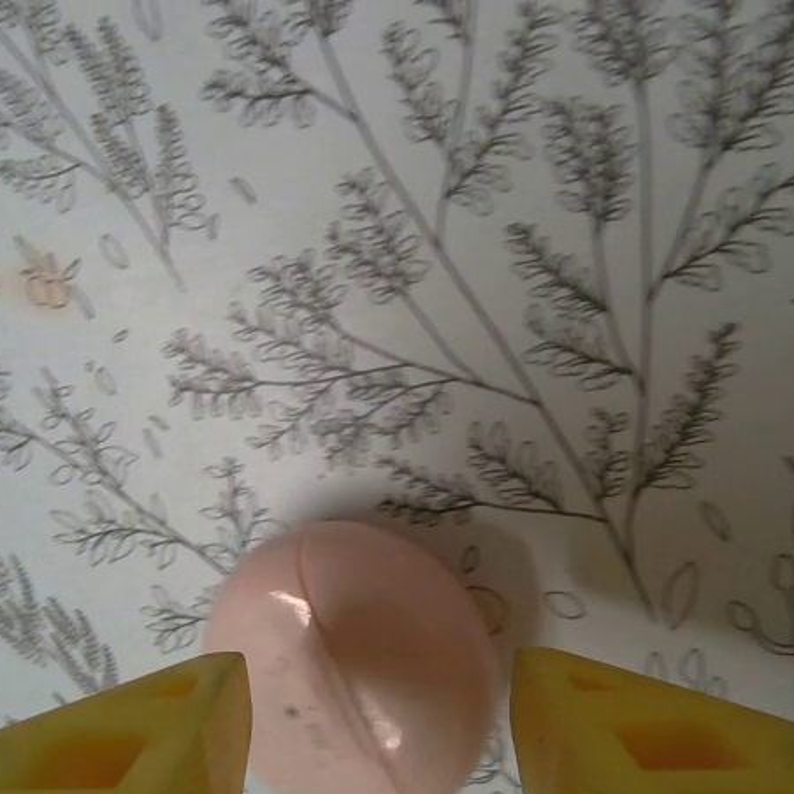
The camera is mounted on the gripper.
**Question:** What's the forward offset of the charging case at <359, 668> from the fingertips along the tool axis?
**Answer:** Around 10 mm to go.

